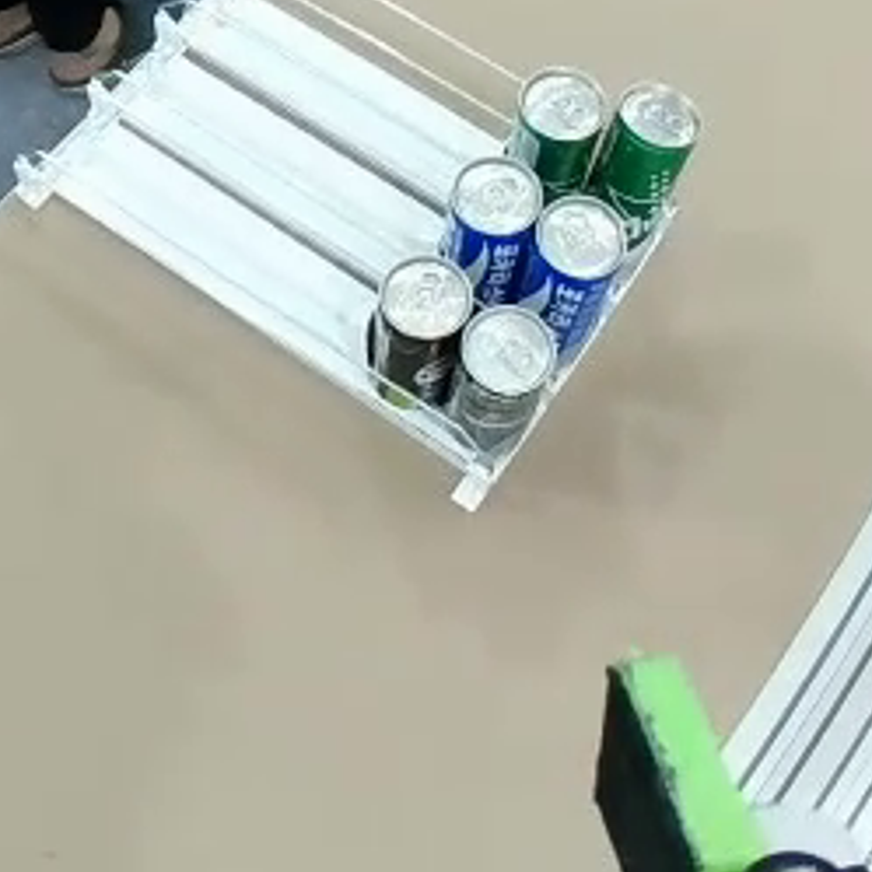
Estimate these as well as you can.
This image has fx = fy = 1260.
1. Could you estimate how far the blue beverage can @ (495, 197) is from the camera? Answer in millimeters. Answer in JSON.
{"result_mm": 694}
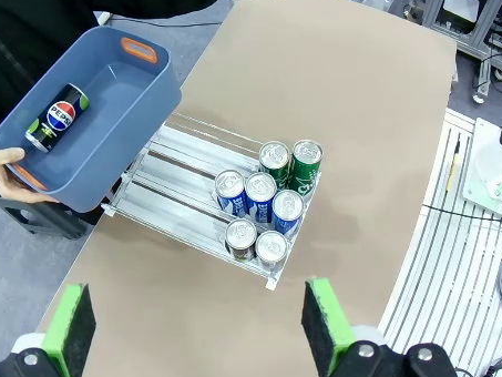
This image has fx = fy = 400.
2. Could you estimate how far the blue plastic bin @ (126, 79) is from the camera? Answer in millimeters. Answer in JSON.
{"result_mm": 693}
